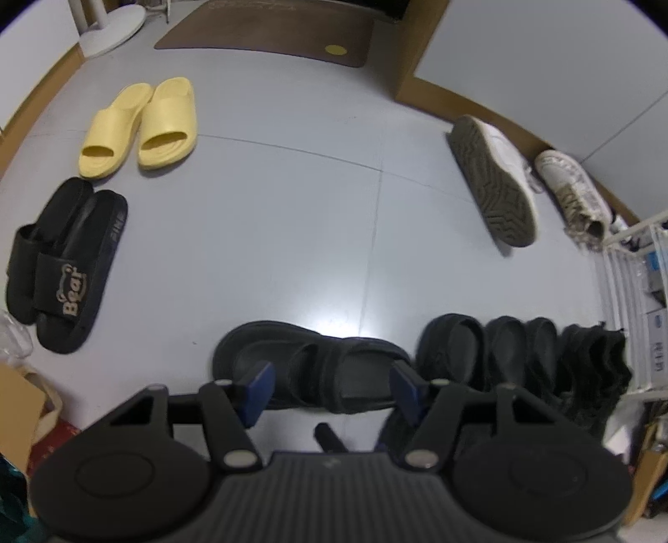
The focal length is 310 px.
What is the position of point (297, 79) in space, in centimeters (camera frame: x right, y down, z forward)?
(-7.5, -45.1, 53.4)

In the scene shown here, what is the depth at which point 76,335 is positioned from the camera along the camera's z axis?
1.047 ft

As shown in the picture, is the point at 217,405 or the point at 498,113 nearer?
the point at 217,405

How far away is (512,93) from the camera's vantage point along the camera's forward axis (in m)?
0.442

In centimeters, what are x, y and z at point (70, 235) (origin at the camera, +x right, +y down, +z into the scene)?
(-39.9, -9.0, 33.6)

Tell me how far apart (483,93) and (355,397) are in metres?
0.606

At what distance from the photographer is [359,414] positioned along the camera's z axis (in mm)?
393

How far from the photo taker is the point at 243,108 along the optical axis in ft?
1.600

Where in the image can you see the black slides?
(62, 262)

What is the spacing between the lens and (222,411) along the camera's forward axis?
7.9cm

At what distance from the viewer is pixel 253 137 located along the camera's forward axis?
0.473 metres

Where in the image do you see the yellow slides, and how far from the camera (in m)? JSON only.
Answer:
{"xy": [146, 126], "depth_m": 0.382}

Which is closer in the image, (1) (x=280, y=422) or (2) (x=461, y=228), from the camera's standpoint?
(1) (x=280, y=422)

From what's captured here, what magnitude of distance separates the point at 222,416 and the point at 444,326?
1.227ft

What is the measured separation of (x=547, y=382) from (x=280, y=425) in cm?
40.2

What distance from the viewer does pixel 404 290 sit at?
45.3cm

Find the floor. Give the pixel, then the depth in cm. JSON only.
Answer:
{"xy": [292, 217], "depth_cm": 44.7}

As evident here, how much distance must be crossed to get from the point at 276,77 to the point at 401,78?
0.262 metres

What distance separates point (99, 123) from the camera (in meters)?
0.357
